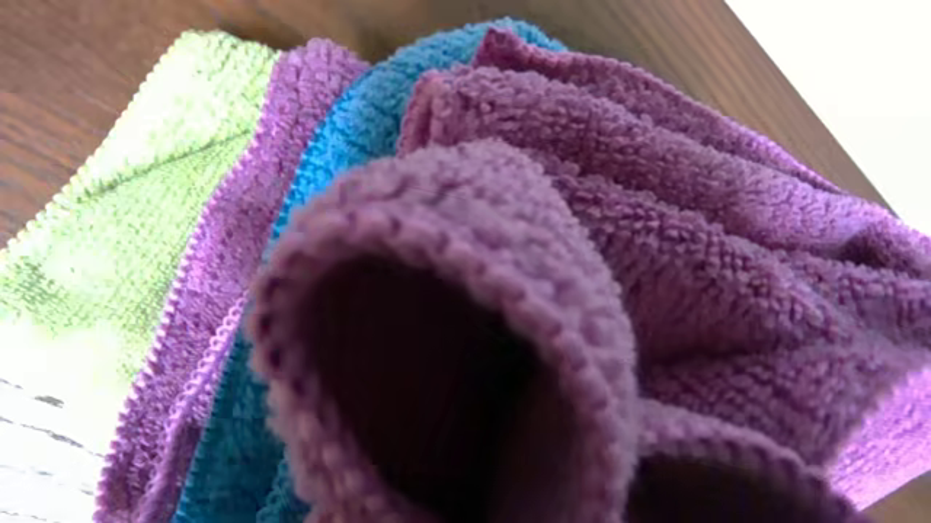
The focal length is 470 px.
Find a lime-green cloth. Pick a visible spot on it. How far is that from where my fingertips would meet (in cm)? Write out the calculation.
Where the fingertips would meet: pixel (465, 429), depth ≈ 9.5 cm
Lime-green cloth: pixel (89, 262), depth ≈ 10.5 cm
Ahead = object depth − fingertip depth = 10.5 − 9.5 = 1.0 cm
Right of the fingertips ≈ -8.4 cm
Down from the fingertips ≈ -3.4 cm
Straight-line distance = √(ahead² + right² + down²) = √(1.0² + (-8.4)² + (-3.4)²) = 9.1 cm
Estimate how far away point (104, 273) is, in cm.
10.6
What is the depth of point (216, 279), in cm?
9.1
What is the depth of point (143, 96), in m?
0.115
